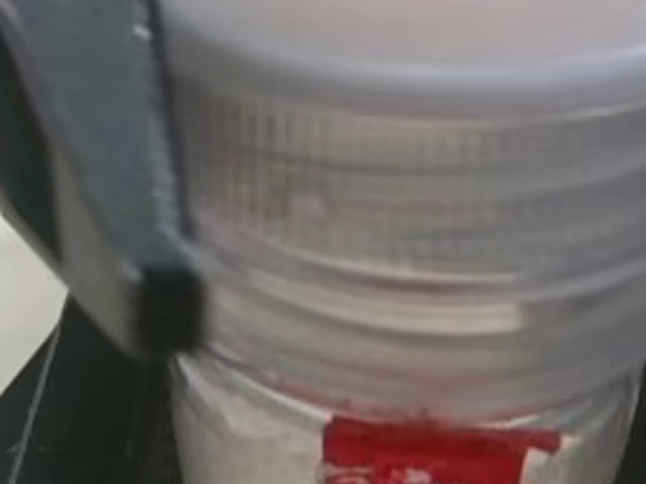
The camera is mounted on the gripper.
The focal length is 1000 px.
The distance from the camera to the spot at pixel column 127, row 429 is 6.2 cm.
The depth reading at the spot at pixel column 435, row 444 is 5.7 cm.
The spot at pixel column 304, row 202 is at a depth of 5.1 cm.
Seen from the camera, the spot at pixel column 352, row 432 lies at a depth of 5.6 cm.
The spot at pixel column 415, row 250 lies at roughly 5.1 cm from the camera.
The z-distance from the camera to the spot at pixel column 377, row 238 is 5.1 cm.
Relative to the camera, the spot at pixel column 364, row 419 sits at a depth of 5.6 cm.
